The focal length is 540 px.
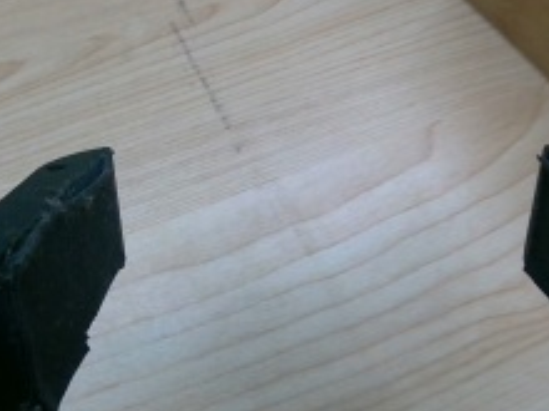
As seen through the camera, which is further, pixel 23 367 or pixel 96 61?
pixel 96 61

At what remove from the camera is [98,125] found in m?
0.198

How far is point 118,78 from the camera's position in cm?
21.0

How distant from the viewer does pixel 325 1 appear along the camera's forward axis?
0.776 feet

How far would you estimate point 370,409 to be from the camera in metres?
0.146

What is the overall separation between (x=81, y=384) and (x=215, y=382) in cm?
3.7

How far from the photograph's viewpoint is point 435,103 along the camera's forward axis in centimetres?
20.5

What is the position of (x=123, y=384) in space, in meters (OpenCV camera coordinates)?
(-0.041, 0.049, 0.149)

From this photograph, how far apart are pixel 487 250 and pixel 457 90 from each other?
0.229 ft

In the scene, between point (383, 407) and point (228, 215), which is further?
point (228, 215)

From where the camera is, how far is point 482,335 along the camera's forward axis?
0.157m

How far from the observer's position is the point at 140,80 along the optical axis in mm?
210

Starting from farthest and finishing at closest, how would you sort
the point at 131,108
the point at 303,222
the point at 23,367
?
the point at 131,108 → the point at 303,222 → the point at 23,367

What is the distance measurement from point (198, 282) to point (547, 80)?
158 mm

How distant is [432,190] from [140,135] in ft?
0.343

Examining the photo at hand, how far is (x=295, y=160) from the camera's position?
0.624 ft

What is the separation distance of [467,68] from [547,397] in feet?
0.419

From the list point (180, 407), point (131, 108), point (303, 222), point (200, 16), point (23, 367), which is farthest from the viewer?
point (200, 16)

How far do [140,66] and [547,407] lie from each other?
182 mm

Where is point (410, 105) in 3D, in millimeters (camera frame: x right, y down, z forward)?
(52, -38, 204)

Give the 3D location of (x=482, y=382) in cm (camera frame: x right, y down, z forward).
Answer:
(5.8, 4.9, 15.0)

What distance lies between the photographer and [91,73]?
212 mm

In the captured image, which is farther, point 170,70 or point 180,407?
point 170,70
